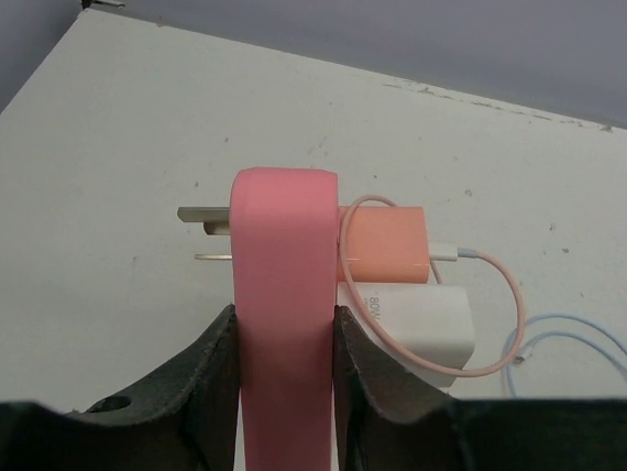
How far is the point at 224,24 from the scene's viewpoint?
54.3 cm

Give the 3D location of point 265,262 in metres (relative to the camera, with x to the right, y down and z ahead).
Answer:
(-0.013, 0.008, 0.120)

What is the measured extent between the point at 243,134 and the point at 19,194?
206 mm

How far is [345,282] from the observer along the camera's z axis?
0.174 metres

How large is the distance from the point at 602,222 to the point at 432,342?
0.378 metres

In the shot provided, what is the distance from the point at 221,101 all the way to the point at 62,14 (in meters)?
0.255

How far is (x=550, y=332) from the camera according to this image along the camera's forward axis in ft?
1.187

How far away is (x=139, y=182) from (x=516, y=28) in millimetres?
448

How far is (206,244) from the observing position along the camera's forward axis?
36.3 centimetres

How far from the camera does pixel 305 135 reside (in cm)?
44.7

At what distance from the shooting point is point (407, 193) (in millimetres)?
424

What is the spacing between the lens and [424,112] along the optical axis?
49.3 centimetres

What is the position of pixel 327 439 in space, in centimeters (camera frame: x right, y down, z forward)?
(0.4, 6.6, 13.8)

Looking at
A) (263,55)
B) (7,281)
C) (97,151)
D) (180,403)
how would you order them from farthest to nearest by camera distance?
(263,55), (97,151), (7,281), (180,403)

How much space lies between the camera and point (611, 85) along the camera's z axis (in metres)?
0.530

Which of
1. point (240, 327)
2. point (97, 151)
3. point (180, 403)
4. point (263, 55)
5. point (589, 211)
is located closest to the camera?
point (180, 403)

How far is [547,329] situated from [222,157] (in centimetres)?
33.2

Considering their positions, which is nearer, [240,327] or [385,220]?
[240,327]

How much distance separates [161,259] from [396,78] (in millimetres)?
350

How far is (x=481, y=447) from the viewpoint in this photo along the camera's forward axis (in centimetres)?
3.4

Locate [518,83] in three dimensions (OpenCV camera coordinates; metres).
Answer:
(0.262, -0.194, 0.546)

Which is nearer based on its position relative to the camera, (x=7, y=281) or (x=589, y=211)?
(x=7, y=281)

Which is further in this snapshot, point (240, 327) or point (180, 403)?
point (240, 327)
